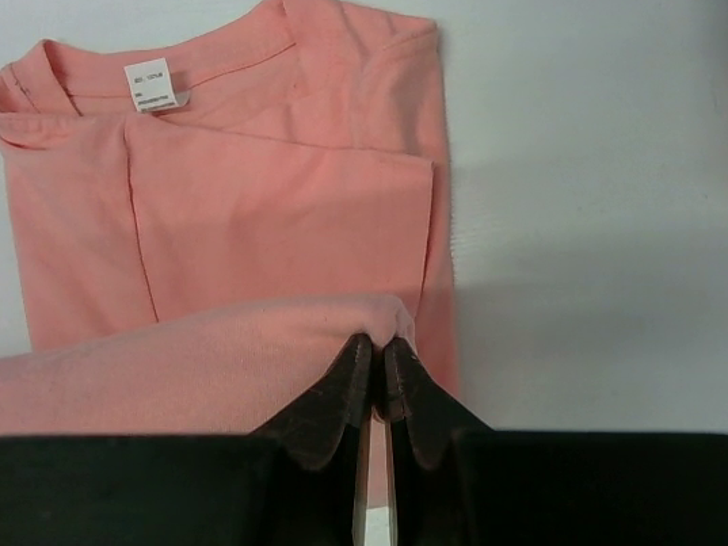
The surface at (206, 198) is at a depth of 0.291m.
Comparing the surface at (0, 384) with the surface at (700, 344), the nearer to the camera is the surface at (0, 384).
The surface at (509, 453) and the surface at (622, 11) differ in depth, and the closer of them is the surface at (509, 453).
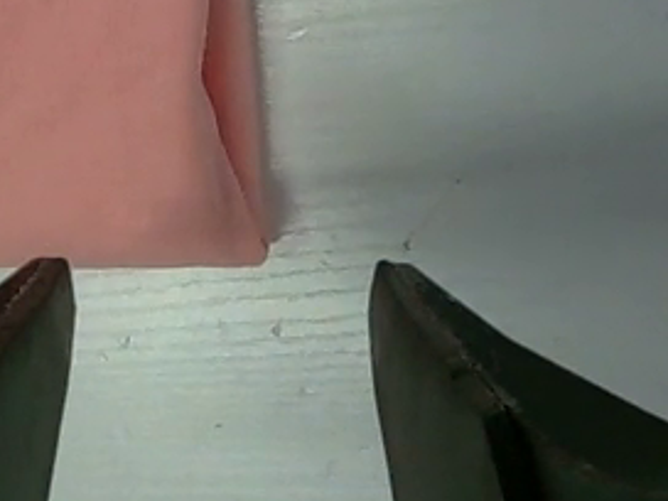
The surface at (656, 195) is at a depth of 0.198m.
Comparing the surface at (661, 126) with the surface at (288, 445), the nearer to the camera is the surface at (661, 126).
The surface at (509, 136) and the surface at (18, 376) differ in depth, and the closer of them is the surface at (18, 376).
